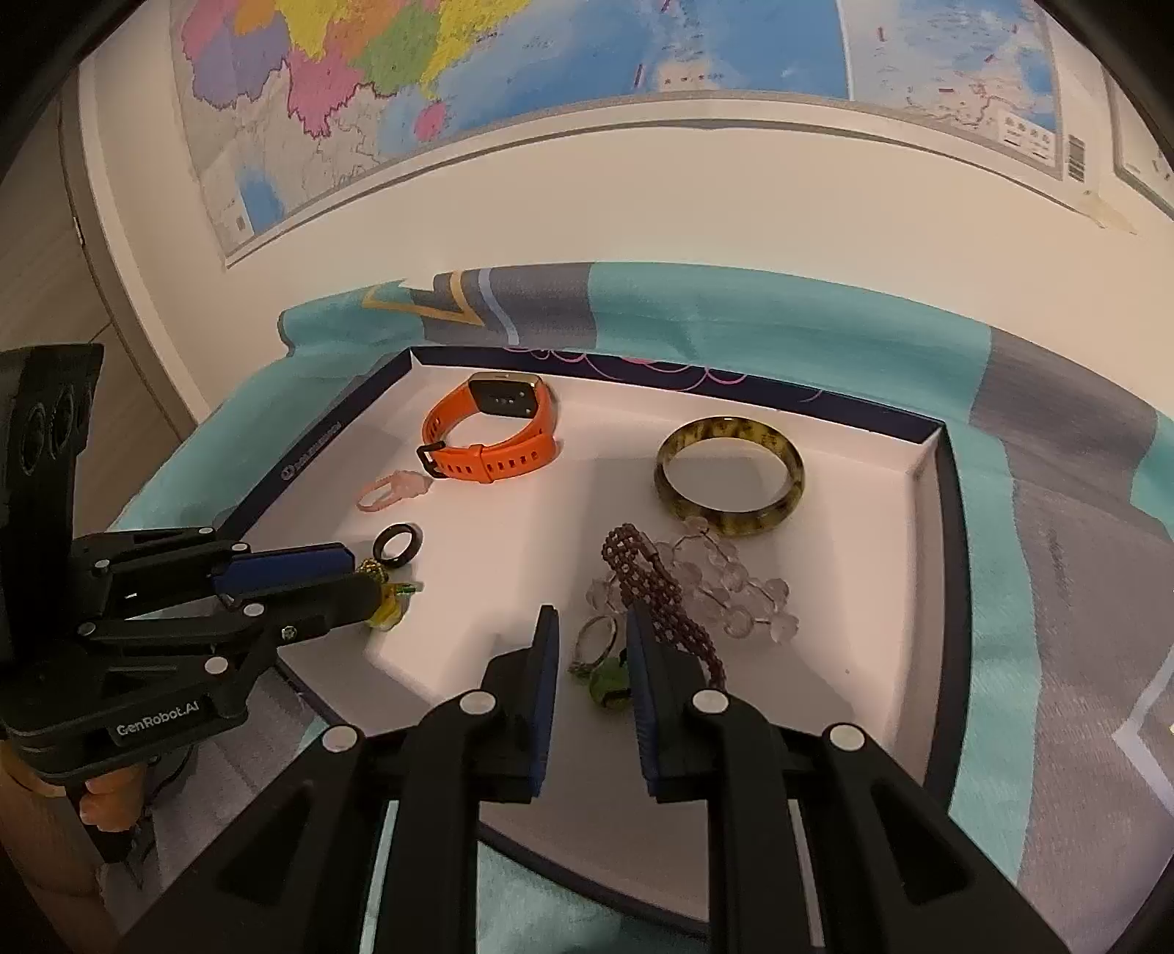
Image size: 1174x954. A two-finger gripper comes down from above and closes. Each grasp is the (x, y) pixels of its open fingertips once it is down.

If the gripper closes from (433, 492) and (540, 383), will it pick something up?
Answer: No

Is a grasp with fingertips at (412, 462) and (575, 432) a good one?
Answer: Yes

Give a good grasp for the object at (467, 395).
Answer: [[411, 458], [577, 415]]

